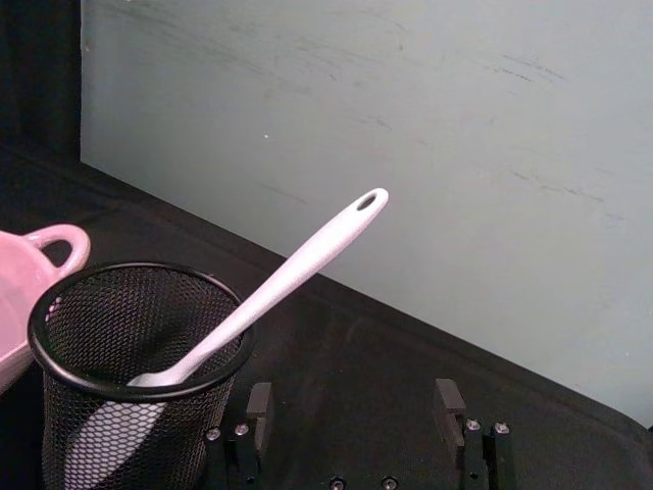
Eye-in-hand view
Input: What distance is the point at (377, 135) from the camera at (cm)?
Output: Approximately 68.1 centimeters.
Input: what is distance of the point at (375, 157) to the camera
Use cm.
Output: It's about 69.6 centimeters away.
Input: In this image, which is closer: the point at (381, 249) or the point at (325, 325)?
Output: The point at (325, 325) is closest.
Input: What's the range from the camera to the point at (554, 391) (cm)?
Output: It's roughly 39.0 centimeters from the lens.
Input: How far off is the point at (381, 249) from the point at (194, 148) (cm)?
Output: About 41.9 centimeters apart.
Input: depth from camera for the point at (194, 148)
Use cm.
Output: 79.9 centimeters from the camera.
